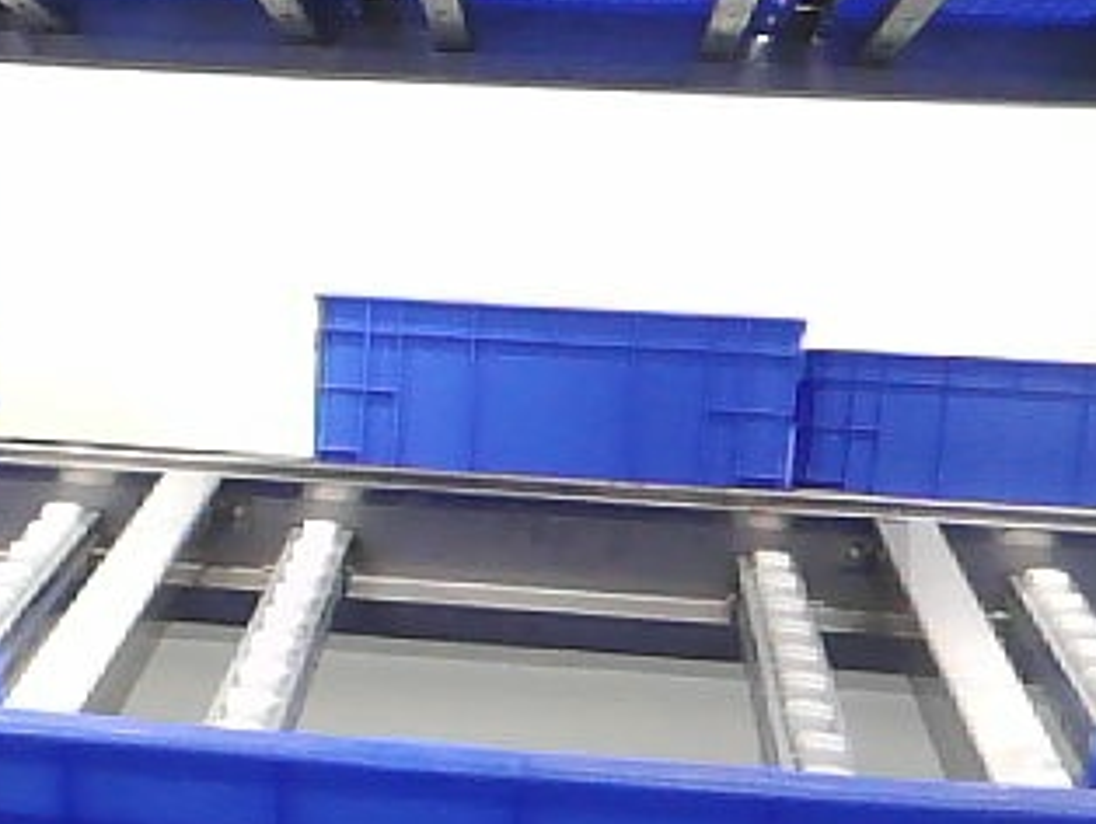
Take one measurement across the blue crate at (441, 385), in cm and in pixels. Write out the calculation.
True span ≈ 41.9 cm
Edge pixels: (320, 379), (794, 404)
Span in the image = √((794 − 320)² + (404 − 379)²) = 475 px
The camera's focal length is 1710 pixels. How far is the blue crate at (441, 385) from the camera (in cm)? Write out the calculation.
Depth = focal length × true span / span in the image = 1710 × 41.9 / 475 = 150.8 cm
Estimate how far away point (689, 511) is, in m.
1.158
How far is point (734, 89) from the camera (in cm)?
202.5
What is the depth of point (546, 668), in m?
1.145
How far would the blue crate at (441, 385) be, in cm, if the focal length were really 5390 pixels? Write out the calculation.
Depth = focal length × true span / span in the image = 5390 × 41.9 / 475 = 475.5 cm
